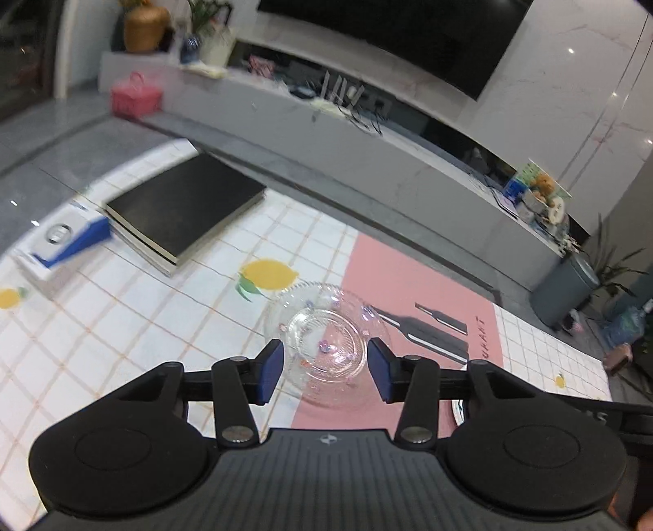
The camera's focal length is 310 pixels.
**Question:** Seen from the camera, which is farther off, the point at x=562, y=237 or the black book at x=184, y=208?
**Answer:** The point at x=562, y=237.

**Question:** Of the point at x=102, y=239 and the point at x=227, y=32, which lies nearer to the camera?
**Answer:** The point at x=102, y=239.

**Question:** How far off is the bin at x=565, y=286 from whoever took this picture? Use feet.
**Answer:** ~4.1 feet.

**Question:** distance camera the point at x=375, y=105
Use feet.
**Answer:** ~4.6 feet.

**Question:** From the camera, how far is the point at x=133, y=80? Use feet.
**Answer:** ~4.0 feet.

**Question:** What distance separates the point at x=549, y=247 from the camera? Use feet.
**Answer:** ~4.5 feet.

